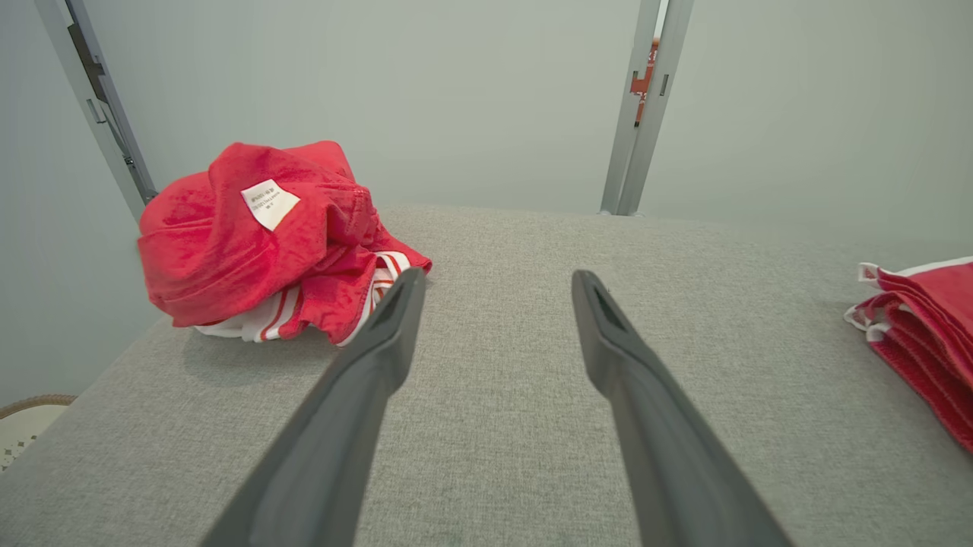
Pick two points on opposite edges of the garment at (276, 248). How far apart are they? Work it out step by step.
Physical size ≈ 13.5 cm
Opposite edges: (179, 326), (357, 184)
Size in pixels = sqrt((357 - 179)^2 + (326 - 184)^2) = 228 px
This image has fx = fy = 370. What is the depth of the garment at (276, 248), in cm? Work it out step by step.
Distance from the camera = focal length * physical size / size in pixels = 370 * 13.5 / 228 = 21.9 cm
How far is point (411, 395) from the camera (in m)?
0.221
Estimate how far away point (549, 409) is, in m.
0.214
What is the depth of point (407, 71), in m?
0.640
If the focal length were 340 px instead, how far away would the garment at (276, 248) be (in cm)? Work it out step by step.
Distance from the camera = focal length * physical size / size in pixels = 340 * 13.5 / 228 = 20.1 cm
